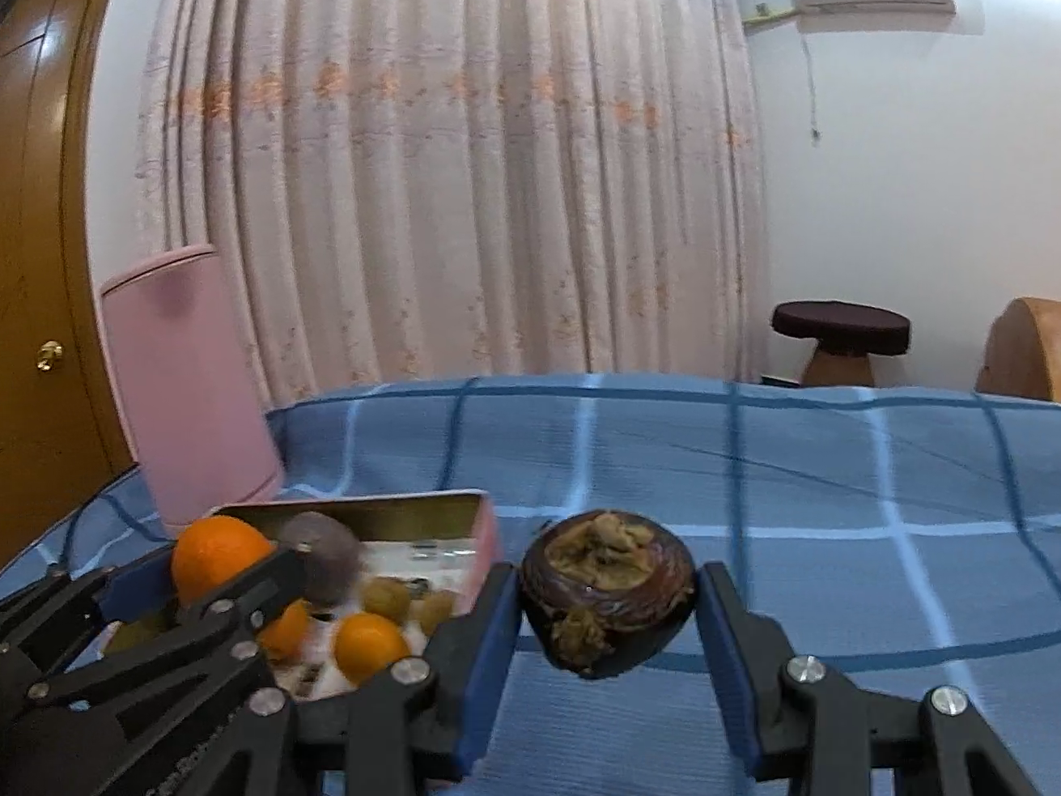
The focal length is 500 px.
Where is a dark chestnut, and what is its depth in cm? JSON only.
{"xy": [608, 582], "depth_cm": 10.9}
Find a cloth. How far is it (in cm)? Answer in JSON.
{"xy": [923, 538], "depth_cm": 26.4}
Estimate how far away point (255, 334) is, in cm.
83.0
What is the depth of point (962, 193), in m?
1.605
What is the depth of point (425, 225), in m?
1.088
